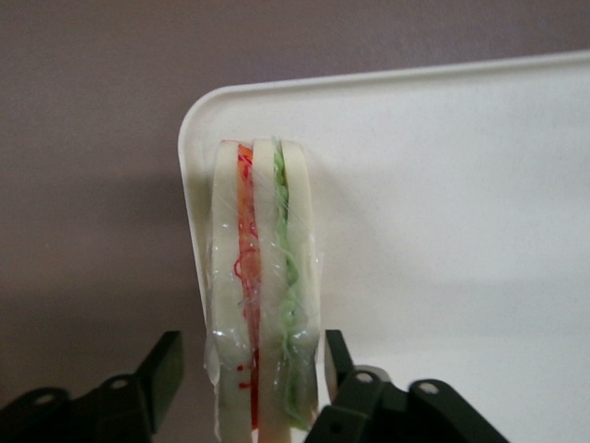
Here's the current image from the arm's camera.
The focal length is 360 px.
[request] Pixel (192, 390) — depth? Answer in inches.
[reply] 10.1 inches
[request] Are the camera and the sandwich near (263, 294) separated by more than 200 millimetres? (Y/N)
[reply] N
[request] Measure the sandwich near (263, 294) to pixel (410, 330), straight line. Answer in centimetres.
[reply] 12.2 centimetres
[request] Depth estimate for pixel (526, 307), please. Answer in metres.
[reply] 0.217 metres
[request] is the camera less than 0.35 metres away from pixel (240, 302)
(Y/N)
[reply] Y
